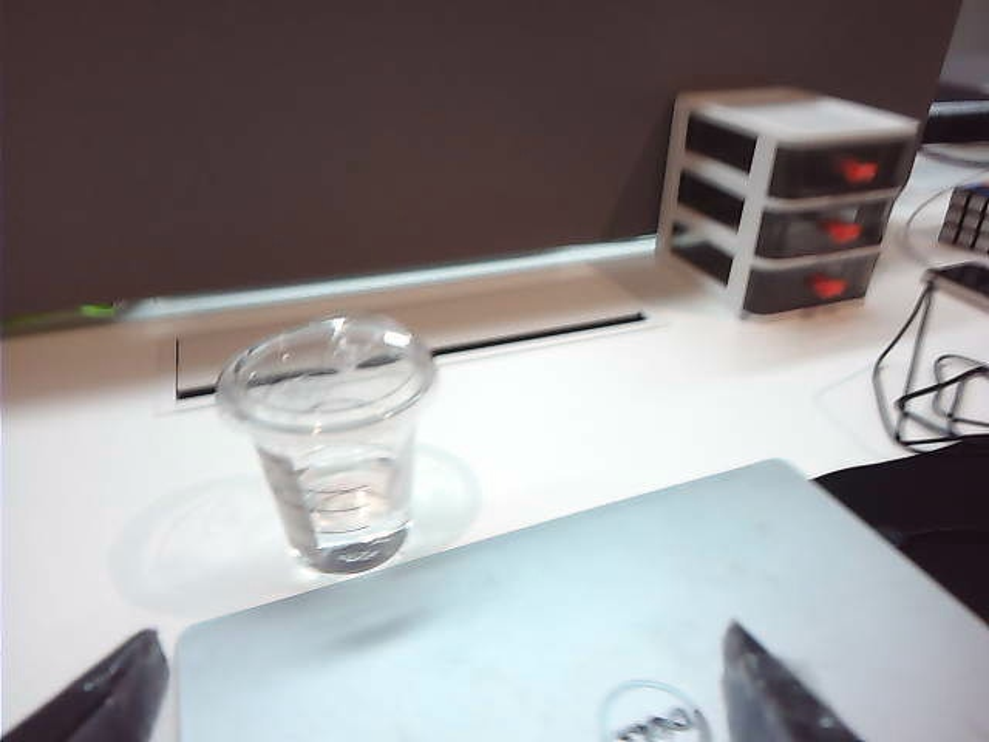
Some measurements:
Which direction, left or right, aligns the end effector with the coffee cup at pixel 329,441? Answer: The answer is left.
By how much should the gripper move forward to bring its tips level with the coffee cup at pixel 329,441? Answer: 17.4 cm forward.
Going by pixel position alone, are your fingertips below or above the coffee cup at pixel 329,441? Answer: The fingertips appear below the coffee cup at pixel 329,441 in the picture.
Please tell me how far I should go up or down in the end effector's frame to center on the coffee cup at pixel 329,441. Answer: You'd move 8.5 cm down.
